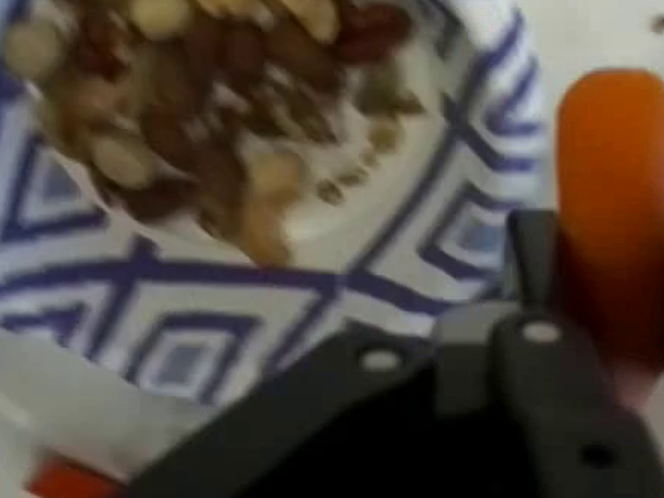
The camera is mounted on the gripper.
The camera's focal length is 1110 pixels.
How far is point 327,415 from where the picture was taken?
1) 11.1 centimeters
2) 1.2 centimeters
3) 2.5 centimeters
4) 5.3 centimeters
1) 11.1 centimeters
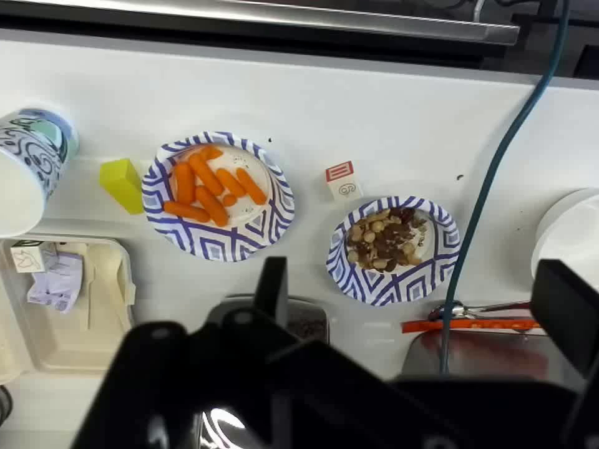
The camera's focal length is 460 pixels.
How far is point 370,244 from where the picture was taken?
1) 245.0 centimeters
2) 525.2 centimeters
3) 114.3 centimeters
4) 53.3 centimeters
4) 53.3 centimeters
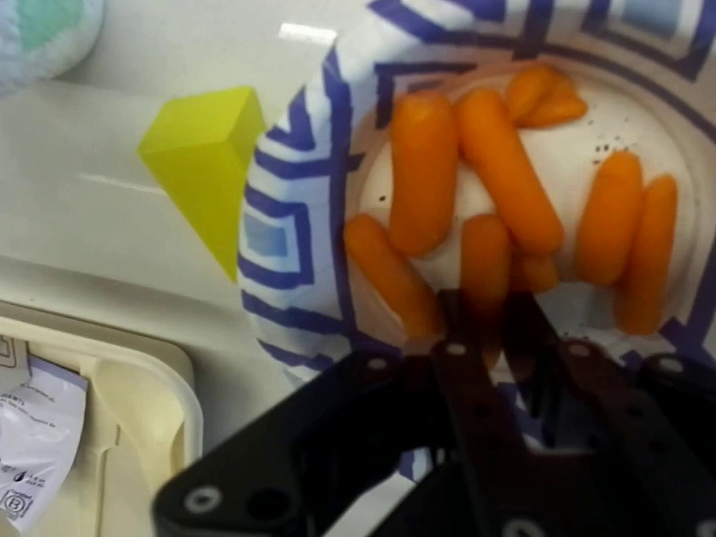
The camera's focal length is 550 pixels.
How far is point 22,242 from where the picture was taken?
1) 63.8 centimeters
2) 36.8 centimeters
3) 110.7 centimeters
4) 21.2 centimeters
4) 21.2 centimeters
